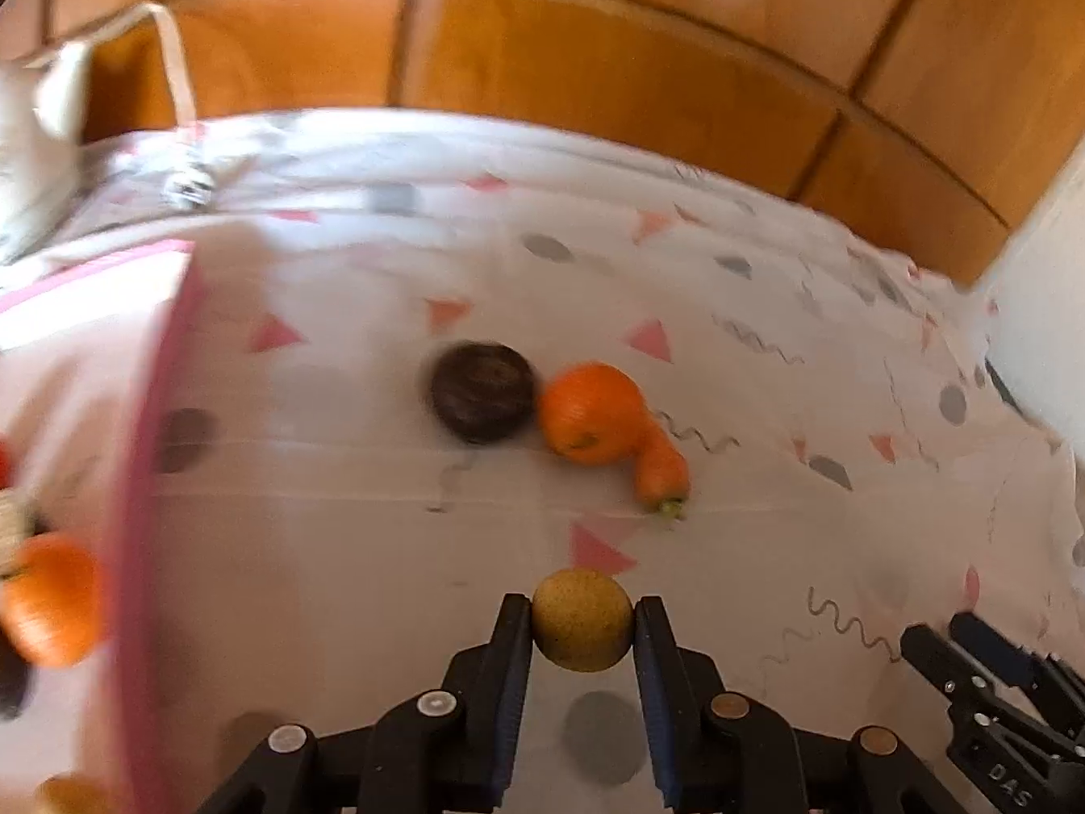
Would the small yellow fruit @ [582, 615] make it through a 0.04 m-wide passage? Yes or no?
Yes
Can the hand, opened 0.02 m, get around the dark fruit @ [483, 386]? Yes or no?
No
